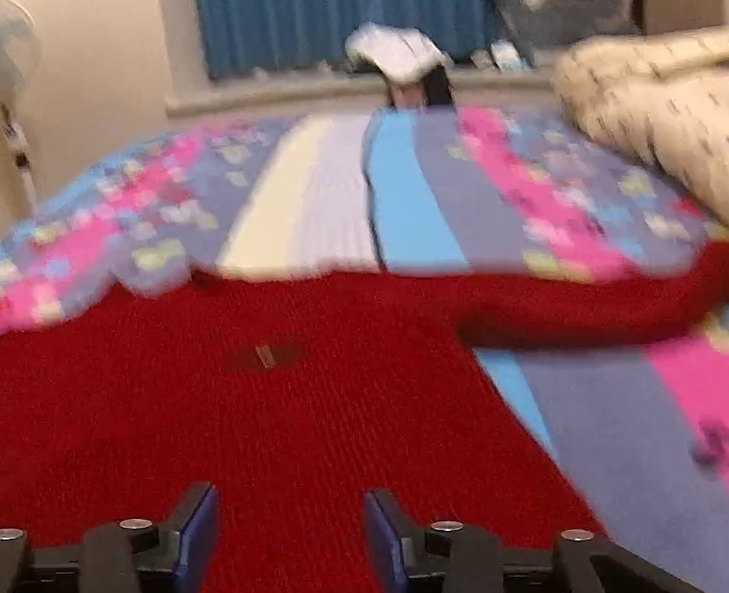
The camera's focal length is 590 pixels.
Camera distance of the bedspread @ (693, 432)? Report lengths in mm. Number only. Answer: 378
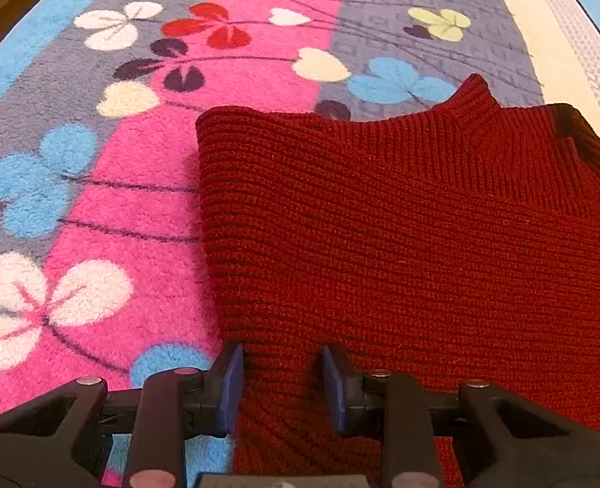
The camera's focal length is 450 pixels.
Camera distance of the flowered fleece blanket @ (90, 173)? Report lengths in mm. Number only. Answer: 215
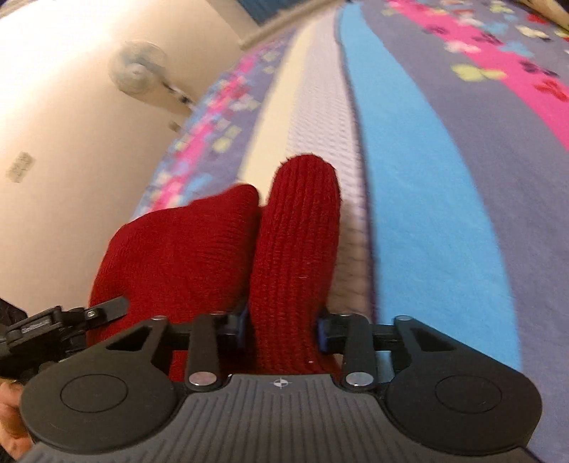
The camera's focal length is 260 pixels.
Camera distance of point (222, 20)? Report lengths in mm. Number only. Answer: 1351
